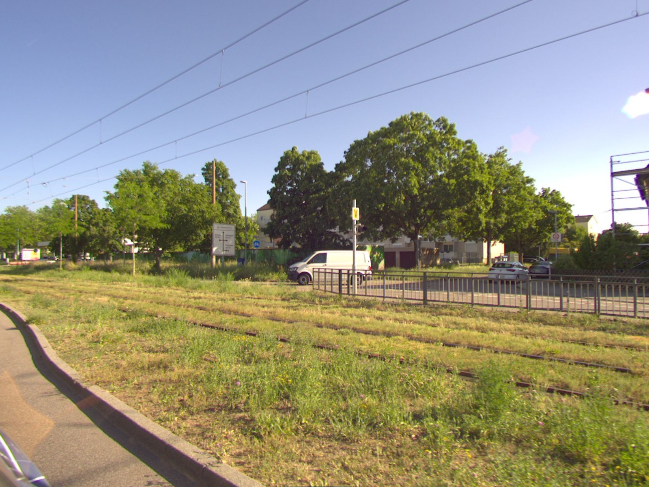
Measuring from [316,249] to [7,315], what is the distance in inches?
977

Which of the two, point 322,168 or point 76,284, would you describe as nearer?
point 76,284

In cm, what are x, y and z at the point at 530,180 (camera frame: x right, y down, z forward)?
(2246, -665, 4411)

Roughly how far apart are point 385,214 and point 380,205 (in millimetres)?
2297

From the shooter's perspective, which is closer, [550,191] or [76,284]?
[76,284]

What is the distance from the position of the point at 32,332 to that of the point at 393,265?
145 ft

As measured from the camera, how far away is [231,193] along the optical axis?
158 feet

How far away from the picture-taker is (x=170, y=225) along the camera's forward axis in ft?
119

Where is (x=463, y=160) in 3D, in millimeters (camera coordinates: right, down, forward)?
(10482, -6072, 30599)

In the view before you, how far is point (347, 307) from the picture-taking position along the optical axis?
510 inches

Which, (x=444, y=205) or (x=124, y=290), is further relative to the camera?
(x=444, y=205)

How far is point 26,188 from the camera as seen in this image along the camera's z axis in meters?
30.7

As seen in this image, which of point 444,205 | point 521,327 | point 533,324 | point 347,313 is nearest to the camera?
point 521,327

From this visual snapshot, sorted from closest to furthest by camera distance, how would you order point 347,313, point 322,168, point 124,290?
point 347,313, point 124,290, point 322,168

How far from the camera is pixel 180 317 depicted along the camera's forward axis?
1113 centimetres

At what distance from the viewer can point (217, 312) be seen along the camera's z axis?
39.3 feet

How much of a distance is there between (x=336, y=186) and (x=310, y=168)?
2.72 meters

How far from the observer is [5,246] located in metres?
40.7

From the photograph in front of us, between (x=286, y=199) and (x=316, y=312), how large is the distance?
23269 millimetres

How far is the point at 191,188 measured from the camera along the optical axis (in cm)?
3946

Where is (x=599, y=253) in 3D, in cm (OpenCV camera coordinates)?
(1353, 46, 1989)

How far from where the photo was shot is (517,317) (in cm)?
1038

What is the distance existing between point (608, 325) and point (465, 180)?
25.3m
